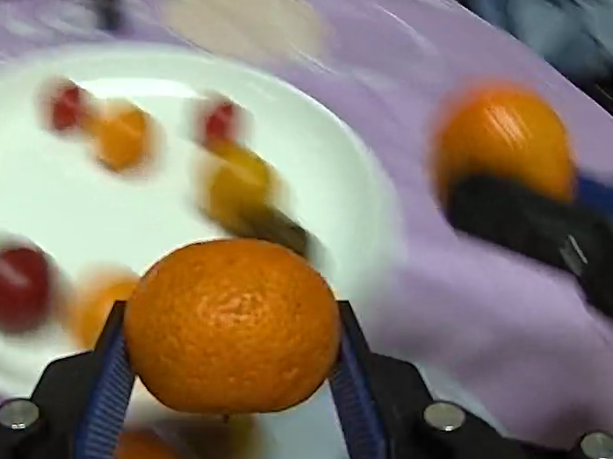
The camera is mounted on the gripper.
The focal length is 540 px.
Turn the photo upside down with a half-turn. Is the orange seen at (231, 325) then to the left or right of the red cherry tomato seen at (17, 277)?
left

If the goal is to get the red cherry tomato seen at (17, 277) nearer the photo's vertical midline, should I tap its right or left side?
left

